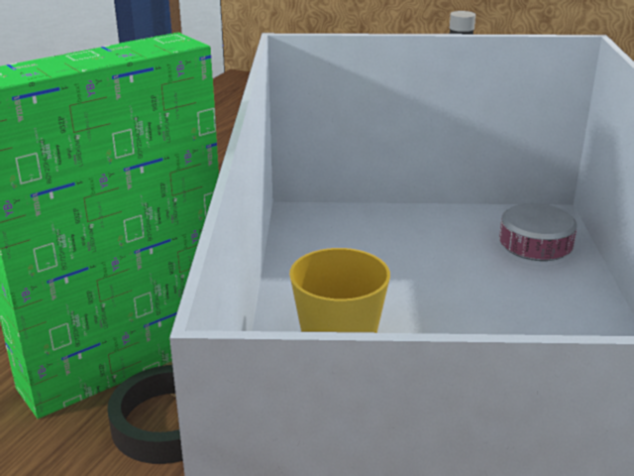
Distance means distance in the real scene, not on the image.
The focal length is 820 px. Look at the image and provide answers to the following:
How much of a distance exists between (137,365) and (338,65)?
0.433 meters

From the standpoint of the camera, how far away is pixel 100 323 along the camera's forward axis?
2.324ft

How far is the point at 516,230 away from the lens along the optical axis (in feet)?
3.042

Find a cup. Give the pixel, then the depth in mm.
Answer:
(339, 282), 791 mm

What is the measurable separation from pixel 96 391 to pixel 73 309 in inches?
3.58

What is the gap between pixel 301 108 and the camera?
3.282ft

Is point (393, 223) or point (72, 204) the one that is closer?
point (72, 204)

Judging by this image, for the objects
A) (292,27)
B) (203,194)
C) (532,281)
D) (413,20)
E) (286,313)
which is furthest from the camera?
(292,27)

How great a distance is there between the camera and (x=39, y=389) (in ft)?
2.281

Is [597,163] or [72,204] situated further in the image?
[597,163]

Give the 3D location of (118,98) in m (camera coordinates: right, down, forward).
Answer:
(-0.154, -0.108, 0.636)

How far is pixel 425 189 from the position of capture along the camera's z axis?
105.0cm

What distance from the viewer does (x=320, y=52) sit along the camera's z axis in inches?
38.02

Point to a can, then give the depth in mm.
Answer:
(538, 231), 920 mm

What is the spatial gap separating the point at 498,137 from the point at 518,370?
2.004ft

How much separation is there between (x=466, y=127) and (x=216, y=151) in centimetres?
40.3

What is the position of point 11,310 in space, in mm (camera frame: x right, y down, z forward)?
(-245, 58, 659)

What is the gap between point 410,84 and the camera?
98.2 cm

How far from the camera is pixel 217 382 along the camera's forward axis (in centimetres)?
45.4
